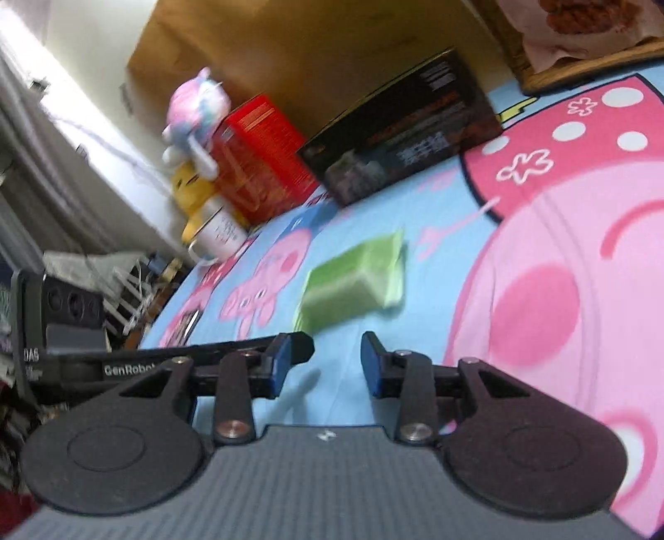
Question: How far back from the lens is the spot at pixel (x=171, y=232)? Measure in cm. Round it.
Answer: 84 cm

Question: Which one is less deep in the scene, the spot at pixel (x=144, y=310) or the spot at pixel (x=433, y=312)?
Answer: the spot at pixel (x=433, y=312)

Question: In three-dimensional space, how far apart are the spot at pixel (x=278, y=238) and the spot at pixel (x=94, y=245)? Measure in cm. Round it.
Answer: 115 cm

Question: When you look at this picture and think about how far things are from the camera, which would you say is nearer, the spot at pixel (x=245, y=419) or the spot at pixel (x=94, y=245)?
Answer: the spot at pixel (x=245, y=419)

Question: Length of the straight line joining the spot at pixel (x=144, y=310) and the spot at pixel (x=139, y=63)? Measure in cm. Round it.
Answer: 68 cm

